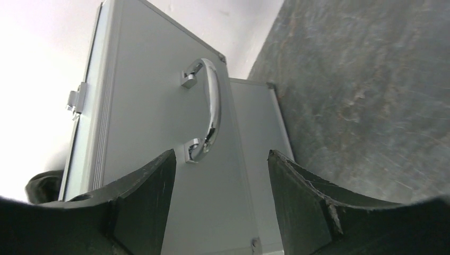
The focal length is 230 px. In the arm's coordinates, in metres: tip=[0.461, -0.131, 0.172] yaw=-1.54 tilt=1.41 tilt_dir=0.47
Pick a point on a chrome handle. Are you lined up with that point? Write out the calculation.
Chrome handle: pixel (197, 147)
Going straight down, the gripper lands at: (387, 160)
Offset right in the image ≈ -0.038 m
Offset up in the image ≈ 0.009 m
Image right, in the arm's axes = (cos(yaw), sin(yaw)) = (cos(-1.54), sin(-1.54)) = (0.031, -1.000)
Image up, in the arm's axes = (-sin(yaw), cos(yaw)) = (1.000, 0.031)
Move = offset right · image right + offset up · image up = -0.038 · (0.031, -1.000) + 0.009 · (1.000, 0.031) = (0.008, 0.038) m
New position = tip + move = (0.461, -0.131) + (0.008, 0.038) = (0.469, -0.093) m
Length of the move = √(0.008² + 0.038²) = 0.039 m
Lined up (within 0.02 m)? 0.039 ≥ 0.02, so no
